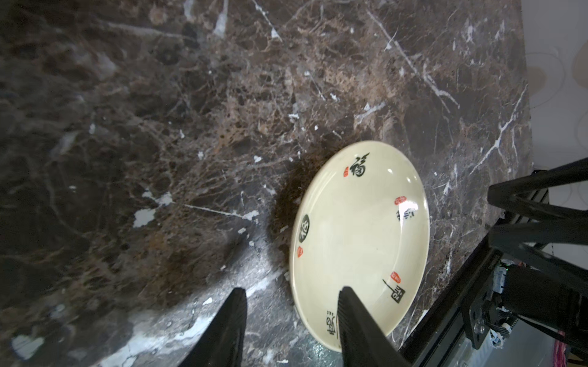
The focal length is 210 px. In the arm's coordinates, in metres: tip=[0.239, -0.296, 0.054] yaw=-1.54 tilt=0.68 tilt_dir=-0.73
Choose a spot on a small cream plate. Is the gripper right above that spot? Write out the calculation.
Small cream plate: pixel (360, 235)
Spot straight below the gripper: (255, 267)
Error right in the image ≈ 0.089 m
Error up in the image ≈ 0.010 m
Image right, in the arm's axes = (cos(yaw), sin(yaw)) = (cos(-1.54), sin(-1.54)) = (0.031, -1.000)
Image up, in the arm's axes = (-sin(yaw), cos(yaw)) = (1.000, 0.031)
Move = error right × image right + error up × image up = 0.089 × (0.031, -1.000) + 0.010 × (1.000, 0.031) = (0.013, -0.089) m
Target = tip + move = (0.239, -0.296) + (0.013, -0.089) = (0.252, -0.385) m
Length of the move = √(0.013² + (-0.089)²) = 0.090 m
Lined up (within 0.02 m)? 0.090 ≥ 0.02, so no
